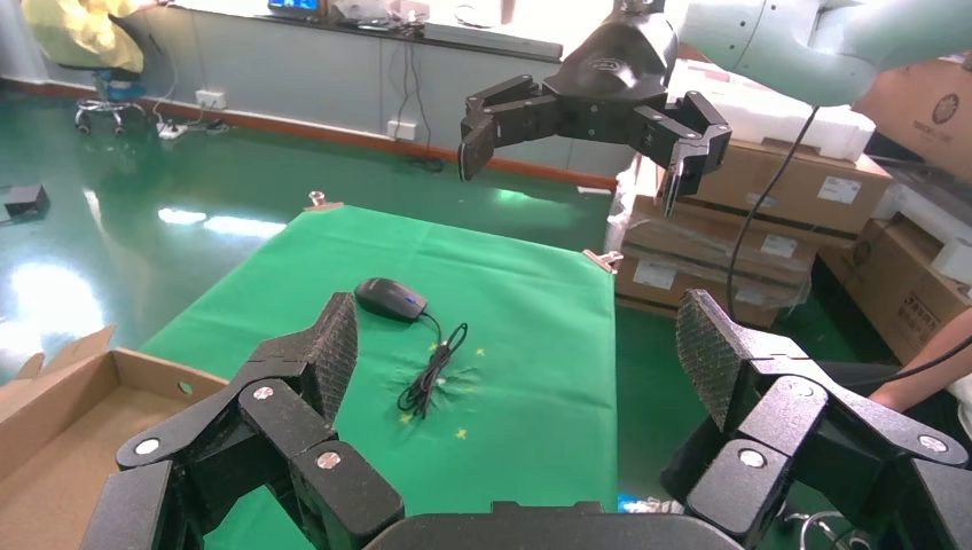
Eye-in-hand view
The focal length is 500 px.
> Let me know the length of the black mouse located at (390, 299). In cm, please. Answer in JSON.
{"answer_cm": 9.7}
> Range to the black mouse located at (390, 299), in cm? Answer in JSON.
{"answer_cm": 67.9}
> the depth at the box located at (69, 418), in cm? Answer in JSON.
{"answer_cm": 49.7}
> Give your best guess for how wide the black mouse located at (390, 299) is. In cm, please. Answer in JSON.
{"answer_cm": 5.2}
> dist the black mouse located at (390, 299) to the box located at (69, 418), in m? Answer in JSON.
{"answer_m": 0.360}
